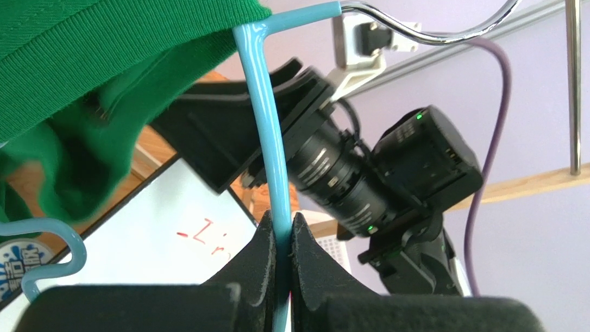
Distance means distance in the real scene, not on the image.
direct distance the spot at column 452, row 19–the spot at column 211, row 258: 752 millimetres
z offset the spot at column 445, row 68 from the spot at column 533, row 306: 169 millimetres
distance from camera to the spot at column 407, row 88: 951 millimetres
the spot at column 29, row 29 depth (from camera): 94 millimetres
